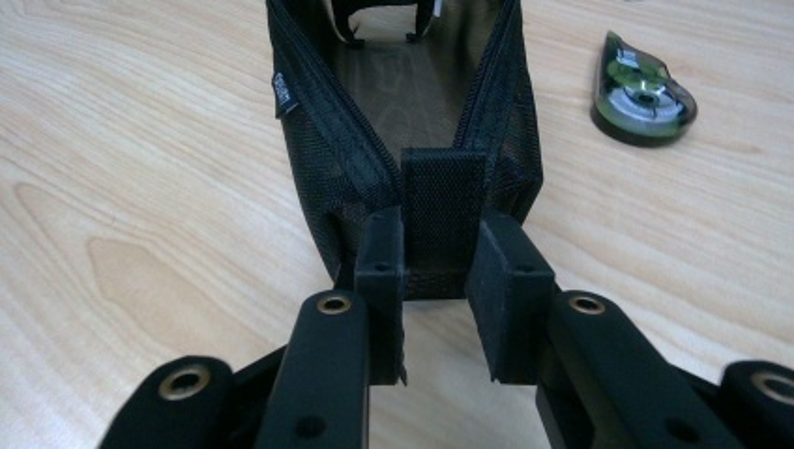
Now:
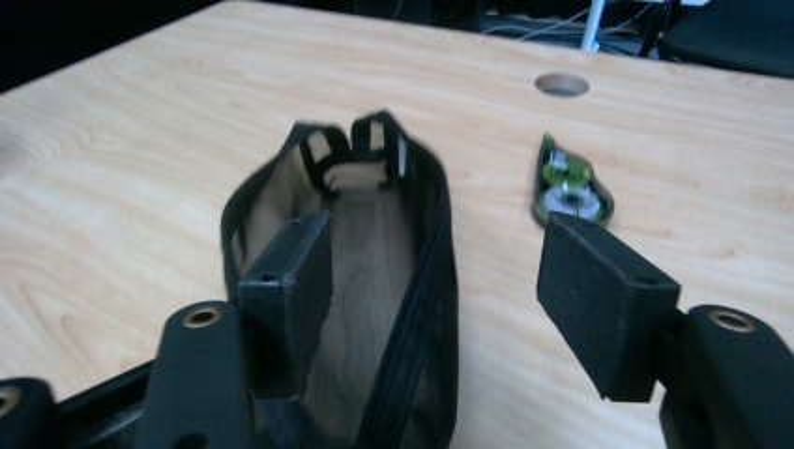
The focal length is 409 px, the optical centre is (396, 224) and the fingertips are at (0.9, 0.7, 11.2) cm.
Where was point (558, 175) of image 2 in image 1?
[628, 72]
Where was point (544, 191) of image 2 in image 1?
[610, 89]
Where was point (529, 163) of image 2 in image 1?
[587, 63]
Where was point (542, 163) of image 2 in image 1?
[606, 61]
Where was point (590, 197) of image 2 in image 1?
[667, 99]
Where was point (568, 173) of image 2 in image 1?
[640, 71]
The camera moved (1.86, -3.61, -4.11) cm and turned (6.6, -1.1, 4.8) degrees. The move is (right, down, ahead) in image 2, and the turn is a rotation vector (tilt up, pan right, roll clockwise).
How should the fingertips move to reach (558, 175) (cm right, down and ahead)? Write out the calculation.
Same point in image 1: (628, 72)
Lens distortion: small
Corrected for the turn = (628, 72) rotated by (-6.6, 1.1, -4.8) degrees = (618, 104)
Shift in y = 104 - 175 = -71 px
Pixels from centre = 104 - 224 = -120 px
Depth = (focal length × move down - pixels from centre × move ahead) / shift = (409 × (-3.61) - (-120) × (-4.11)) / (-71) = (-1476.49 - 493.2) / (-71) = -1969.69 / (-71) = 27.7 cm
Right of the camera = (x - centre x) × depth / focal length = (558 - 396) × 27.7 / 409 = 11.0 cm
Down from the camera = (y - centre y) × depth / focal length = (175 - 224) × 27.7 / 409 = -3.3 cm
From the fingertips = (right, down, depth) - fingertips = (11.0, -3.3, 27.7) - (0.9, 0.7, 11.2) = (10.1, -4.0, 16.5) cm
Is that point where the fingertips would close? no
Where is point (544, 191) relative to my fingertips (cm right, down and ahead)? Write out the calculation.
Same point in image 1: (610, 89)
Lens distortion: small
Corrected for the turn = (610, 89) rotated by (-6.6, 1.1, -4.8) degrees = (603, 121)
Shift in y = 121 - 191 = -70 px
Pixels from centre = 121 - 224 = -103 px
Depth = (focal length × move down - pixels from centre × move ahead) / shift = (409 × (-3.61) - (-103) × (-4.11)) / (-70) = (-1476.49 - 423.33) / (-70) = -1899.82 / (-70) = 27.1 cm
Right of the camera = (x - centre x) × depth / focal length = (544 - 396) × 27.1 / 409 = 9.8 cm
Down from the camera = (y - centre y) × depth / focal length = (191 - 224) × 27.1 / 409 = -2.2 cm
From the fingertips = (right, down, depth) - fingertips = (9.8, -2.2, 27.1) - (0.9, 0.7, 11.2) = (8.9, -2.9, 15.9) cm
Is that point where the fingertips would close? no
